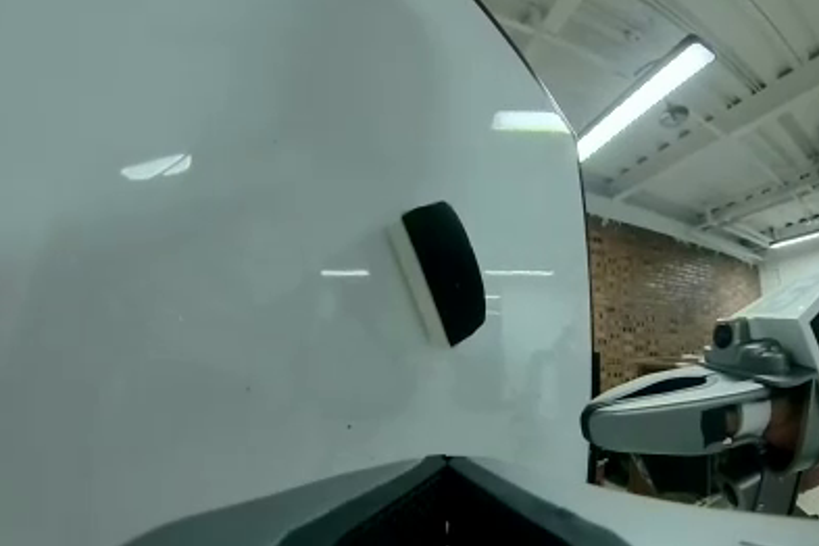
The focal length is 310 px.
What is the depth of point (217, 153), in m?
0.147
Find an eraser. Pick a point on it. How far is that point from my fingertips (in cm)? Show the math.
Where the fingertips would meet: at (468, 454), depth ≈ 11.0 cm
Eraser: at (442, 276), depth ≈ 24.8 cm
Forward = object depth - fingertip depth = 24.8 - 11.0 = 13.8 cm
Right of the fingertips ≈ -1.1 cm
Down from the fingertips ≈ -8.1 cm
Straight-line distance = √(forward² + right² + down²) = √(13.8² + (-1.1)² + (-8.1)²) = 16.0 cm
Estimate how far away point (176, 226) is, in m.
0.131
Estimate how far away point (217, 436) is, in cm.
14.0
